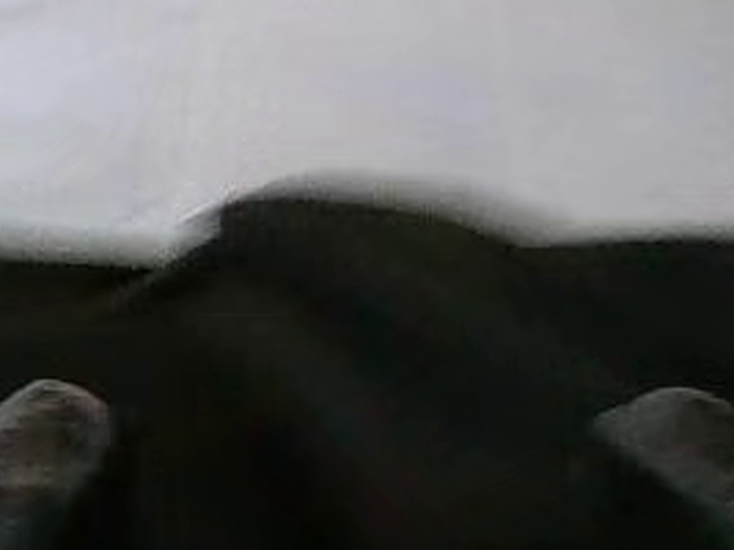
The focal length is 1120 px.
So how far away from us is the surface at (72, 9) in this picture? 39.6 centimeters
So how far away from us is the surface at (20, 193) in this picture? 31.2 centimeters
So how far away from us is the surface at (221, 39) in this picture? 41.3 centimeters
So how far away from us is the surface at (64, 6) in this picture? 39.6 centimeters
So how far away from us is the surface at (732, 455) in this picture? 8.3 centimeters
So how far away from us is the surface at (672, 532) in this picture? 8.2 centimeters
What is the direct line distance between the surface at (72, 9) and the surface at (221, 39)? 5.4 centimeters
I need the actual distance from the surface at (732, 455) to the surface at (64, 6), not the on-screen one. 35.7 centimeters
